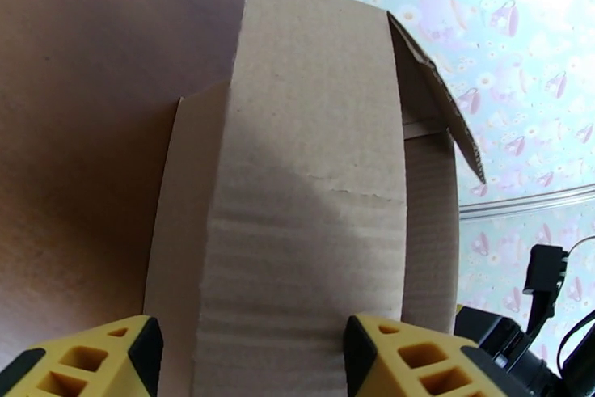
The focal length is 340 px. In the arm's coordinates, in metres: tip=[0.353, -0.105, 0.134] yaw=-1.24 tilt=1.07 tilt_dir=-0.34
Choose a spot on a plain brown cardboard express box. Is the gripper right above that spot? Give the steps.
Plain brown cardboard express box: at (281, 269)
Going straight down, the gripper lands at: (262, 327)
Gap right in the image ≈ 0.006 m
Gap up in the image ≈ 0.018 m
Image right, in the arm's axes = (cos(yaw), sin(yaw)) = (cos(-1.24), sin(-1.24)) = (0.325, -0.946)
Image up, in the arm's axes = (-sin(yaw), cos(yaw)) = (0.946, 0.325)
Move = gap right · image right + gap up · image up = 0.006 · (0.325, -0.946) + 0.018 · (0.946, 0.325) = (0.019, 0.000) m
Goal = tip + move = (0.353, -0.105) + (0.019, 0.000) = (0.372, -0.105) m
Length of the move = √(0.019² + 0.000²) = 0.019 m
Lined up (within 0.02 m)? 0.019 < 0.02, so yes
